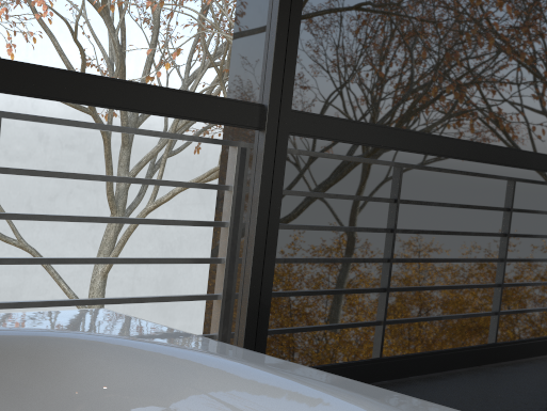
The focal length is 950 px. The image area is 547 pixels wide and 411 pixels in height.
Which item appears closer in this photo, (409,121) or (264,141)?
(409,121)

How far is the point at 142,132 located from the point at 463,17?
4171 mm

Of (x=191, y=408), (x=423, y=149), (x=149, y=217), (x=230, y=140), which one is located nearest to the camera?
(x=191, y=408)

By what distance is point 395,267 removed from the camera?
303cm

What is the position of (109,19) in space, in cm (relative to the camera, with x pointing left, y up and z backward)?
(308, 348, -1767)

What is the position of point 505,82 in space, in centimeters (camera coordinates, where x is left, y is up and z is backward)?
(-68, 36, -280)

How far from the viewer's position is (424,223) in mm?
2963

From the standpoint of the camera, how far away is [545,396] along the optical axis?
2.68 meters

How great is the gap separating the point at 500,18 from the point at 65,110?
2395 mm

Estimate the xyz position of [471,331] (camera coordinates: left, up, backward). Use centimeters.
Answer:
(-59, -37, -284)

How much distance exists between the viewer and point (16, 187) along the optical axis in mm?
4289

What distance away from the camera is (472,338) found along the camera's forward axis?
2.84m

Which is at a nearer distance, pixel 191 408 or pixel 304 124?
pixel 191 408

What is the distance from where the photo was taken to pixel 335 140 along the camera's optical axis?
321 centimetres

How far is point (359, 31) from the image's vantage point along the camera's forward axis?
3.16 meters

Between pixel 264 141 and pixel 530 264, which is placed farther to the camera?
pixel 264 141

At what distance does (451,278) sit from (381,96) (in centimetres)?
64

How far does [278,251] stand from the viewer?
132 inches

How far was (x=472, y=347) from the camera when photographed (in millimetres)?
2836

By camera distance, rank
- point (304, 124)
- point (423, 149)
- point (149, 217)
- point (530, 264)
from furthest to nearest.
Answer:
point (149, 217), point (304, 124), point (423, 149), point (530, 264)

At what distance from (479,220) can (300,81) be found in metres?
0.86

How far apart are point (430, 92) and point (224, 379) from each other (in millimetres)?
1568

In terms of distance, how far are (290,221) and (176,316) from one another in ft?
6.31
